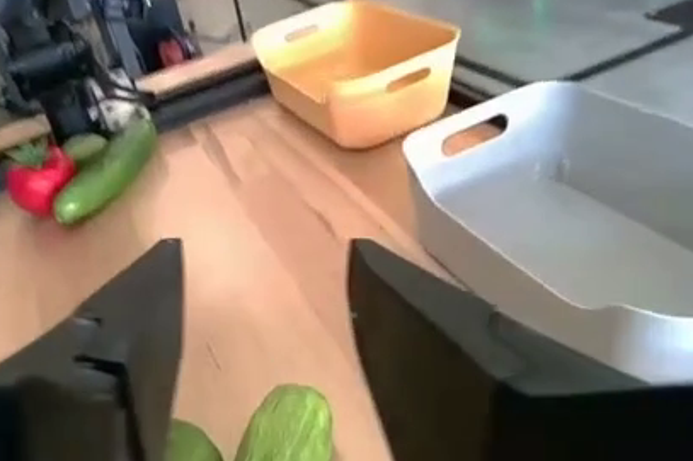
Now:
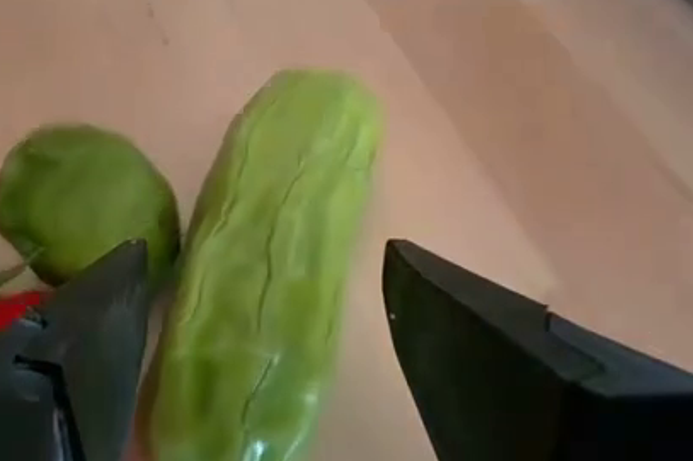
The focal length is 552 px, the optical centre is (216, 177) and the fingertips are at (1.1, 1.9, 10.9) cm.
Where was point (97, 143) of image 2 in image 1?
[185, 427]
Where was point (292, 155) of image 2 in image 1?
[280, 431]
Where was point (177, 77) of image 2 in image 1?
[225, 389]
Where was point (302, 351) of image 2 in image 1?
out of view
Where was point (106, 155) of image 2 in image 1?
[189, 433]
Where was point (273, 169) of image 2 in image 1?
[271, 439]
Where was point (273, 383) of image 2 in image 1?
out of view
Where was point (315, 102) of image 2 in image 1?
[293, 402]
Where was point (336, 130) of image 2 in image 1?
[303, 416]
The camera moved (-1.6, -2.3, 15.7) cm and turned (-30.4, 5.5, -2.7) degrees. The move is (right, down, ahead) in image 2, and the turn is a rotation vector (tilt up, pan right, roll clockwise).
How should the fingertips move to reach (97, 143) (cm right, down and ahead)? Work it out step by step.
Same point in image 1: (185, 427)
Lens distortion: small
With the camera's turn undone = (185, 427) rotated by (30.4, -5.5, 2.7) degrees = (131, 117)
Disparity in x = 131 - 97 = 34 px
Pixels from centre = 131 - 216 = -85 px
Depth = (focal length * move right - pixels from centre * move ahead) / disparity = (552 * (-1.6) - (-85) * 15.7) / 34 = (-883.2 - (-1334.5)) / 34 = 451.3 / 34 = 13.3 cm
Right of the camera = (x - centre x) * depth / focal length = (97 - 216) * 13.3 / 552 = -2.9 cm
Down from the camera = (y - centre y) * depth / focal length = (143 - 177) * 13.3 / 552 = -0.8 cm
From the fingertips = (right, down, depth) - fingertips = (-2.9, -0.8, 13.3) - (1.1, 1.9, 10.9) = (-4.0, -2.7, 2.4) cm
Between the fingers? no
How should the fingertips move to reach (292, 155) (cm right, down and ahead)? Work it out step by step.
Same point in image 1: (280, 431)
Lens distortion: small
With the camera's turn undone = (280, 431) rotated by (30.4, -5.5, 2.7) degrees = (218, 123)
Disparity in x = 218 - 292 = -74 px
Pixels from centre = 218 - 216 = 2 px
Depth = (focal length * move right - pixels from centre * move ahead) / disparity = (552 * (-1.6) - 2 * 15.7) / (-74) = (-883.2 - 31.4) / (-74) = -914.6 / (-74) = 12.4 cm
Right of the camera = (x - centre x) * depth / focal length = (292 - 216) * 12.4 / 552 = 1.7 cm
Down from the camera = (y - centre y) * depth / focal length = (155 - 177) * 12.4 / 552 = -0.5 cm
From the fingertips = (right, down, depth) - fingertips = (1.7, -0.5, 12.4) - (1.1, 1.9, 10.9) = (0.6, -2.4, 1.5) cm
Between the fingers? no
